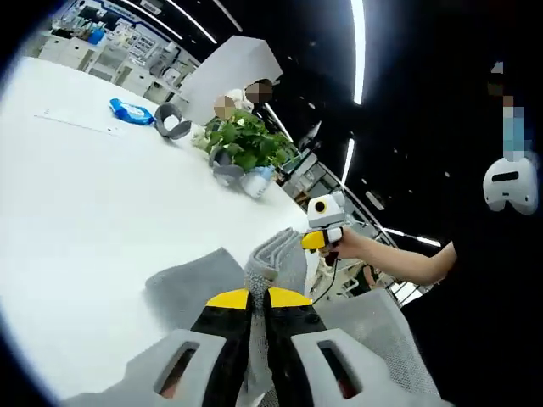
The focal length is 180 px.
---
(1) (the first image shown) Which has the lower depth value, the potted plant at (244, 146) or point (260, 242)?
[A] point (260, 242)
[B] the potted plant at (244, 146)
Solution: A
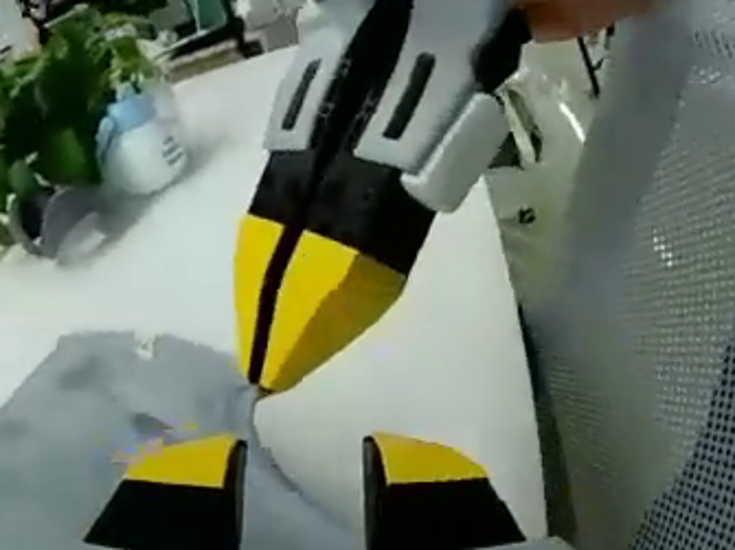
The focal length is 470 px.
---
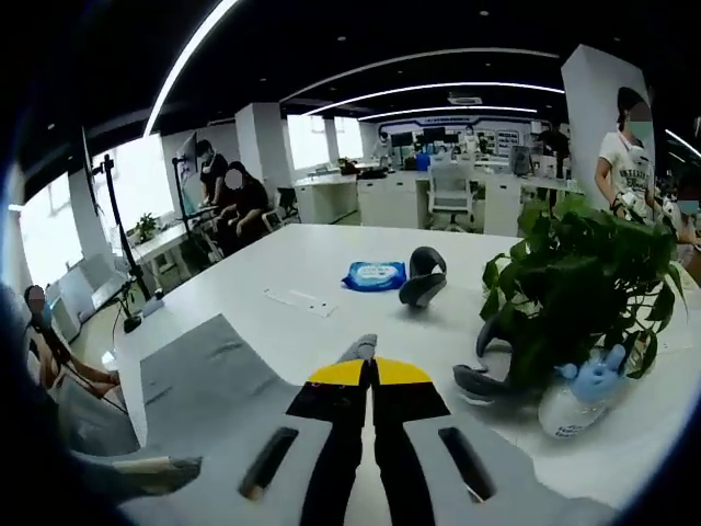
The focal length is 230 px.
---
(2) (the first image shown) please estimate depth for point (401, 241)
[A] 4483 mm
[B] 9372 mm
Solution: A
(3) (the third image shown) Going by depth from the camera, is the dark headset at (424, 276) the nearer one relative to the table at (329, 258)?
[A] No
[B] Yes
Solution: B
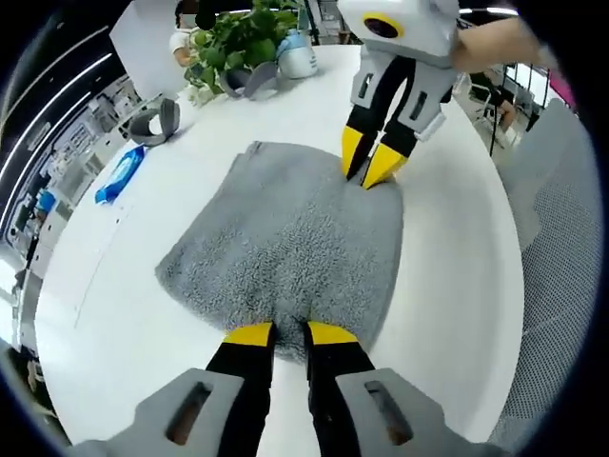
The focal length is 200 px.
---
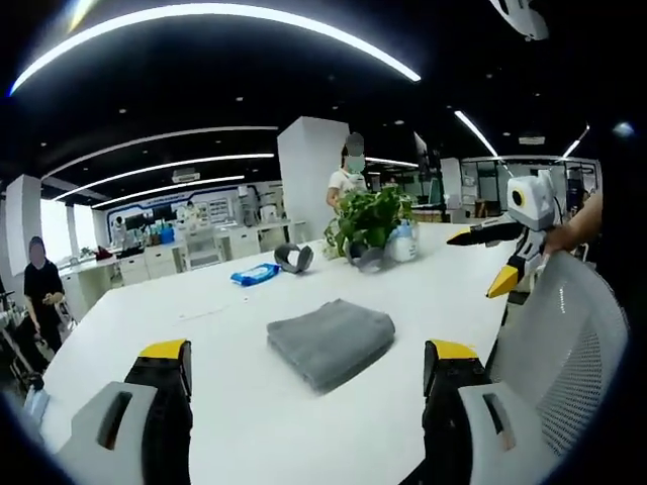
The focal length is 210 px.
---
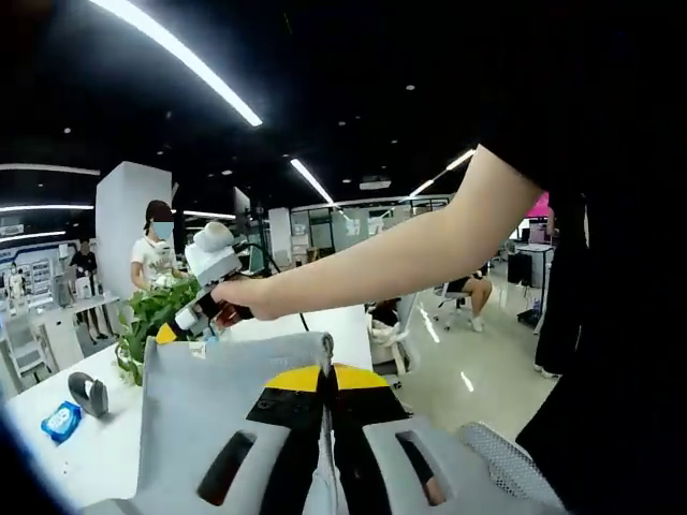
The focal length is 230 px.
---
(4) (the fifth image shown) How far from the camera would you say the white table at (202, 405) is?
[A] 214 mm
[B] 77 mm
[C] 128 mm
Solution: A
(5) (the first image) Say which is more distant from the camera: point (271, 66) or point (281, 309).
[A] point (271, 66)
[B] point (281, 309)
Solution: A
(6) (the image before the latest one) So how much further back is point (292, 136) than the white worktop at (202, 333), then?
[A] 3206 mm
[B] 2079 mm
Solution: A
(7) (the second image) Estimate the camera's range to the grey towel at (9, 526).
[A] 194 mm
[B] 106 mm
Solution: A
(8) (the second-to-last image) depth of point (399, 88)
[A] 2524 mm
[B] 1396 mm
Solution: A
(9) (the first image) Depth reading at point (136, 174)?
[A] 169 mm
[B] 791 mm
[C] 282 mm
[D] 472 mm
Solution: C
